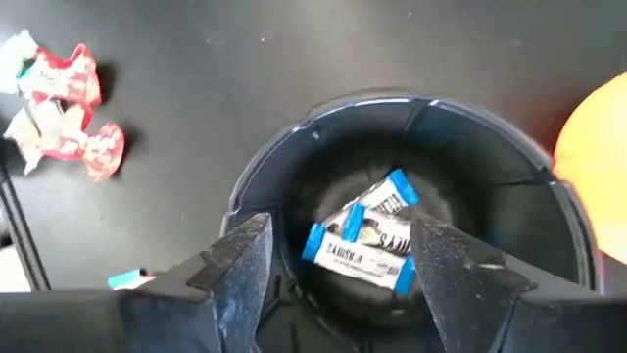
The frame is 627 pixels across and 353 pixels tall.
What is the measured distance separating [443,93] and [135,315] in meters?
0.288

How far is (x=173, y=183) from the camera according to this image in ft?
1.047

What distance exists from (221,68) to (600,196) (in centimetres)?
31.5

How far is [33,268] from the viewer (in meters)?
0.345

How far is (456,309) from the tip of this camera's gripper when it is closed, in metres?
0.042

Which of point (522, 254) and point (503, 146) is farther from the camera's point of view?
point (522, 254)

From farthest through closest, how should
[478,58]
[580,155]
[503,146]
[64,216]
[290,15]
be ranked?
1. [64,216]
2. [290,15]
3. [478,58]
4. [580,155]
5. [503,146]

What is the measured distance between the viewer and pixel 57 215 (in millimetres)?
343

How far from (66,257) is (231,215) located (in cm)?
29.3

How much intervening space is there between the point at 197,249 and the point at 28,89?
25.3 centimetres

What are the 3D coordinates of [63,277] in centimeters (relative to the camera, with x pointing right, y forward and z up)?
(-26.8, 34.0, -11.0)

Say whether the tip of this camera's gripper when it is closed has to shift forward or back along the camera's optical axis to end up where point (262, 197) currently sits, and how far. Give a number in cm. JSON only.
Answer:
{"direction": "forward", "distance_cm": 8.5}

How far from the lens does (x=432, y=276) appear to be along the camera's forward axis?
0.300ft

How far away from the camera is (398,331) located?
26.1 centimetres

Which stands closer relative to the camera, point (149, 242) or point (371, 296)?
point (371, 296)

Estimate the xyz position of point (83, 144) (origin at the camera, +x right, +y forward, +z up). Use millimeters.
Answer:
(-219, 303, 29)

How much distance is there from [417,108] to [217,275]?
0.135 meters

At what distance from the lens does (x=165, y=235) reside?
319mm

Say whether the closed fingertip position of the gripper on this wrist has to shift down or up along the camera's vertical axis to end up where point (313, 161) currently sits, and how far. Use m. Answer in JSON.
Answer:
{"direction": "up", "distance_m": 0.029}

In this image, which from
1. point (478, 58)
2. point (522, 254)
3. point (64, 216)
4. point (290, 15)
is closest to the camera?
point (522, 254)

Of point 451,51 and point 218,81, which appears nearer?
point 451,51

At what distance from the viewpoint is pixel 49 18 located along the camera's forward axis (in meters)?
0.355

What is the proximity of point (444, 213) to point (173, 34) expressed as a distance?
0.314 metres

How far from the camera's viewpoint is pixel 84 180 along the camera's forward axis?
0.338 meters

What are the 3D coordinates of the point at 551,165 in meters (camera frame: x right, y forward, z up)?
(0.106, 0.140, 0.004)

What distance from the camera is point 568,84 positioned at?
0.846 ft

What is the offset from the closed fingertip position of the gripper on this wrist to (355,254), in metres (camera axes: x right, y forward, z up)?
(0.027, 0.163, -0.050)
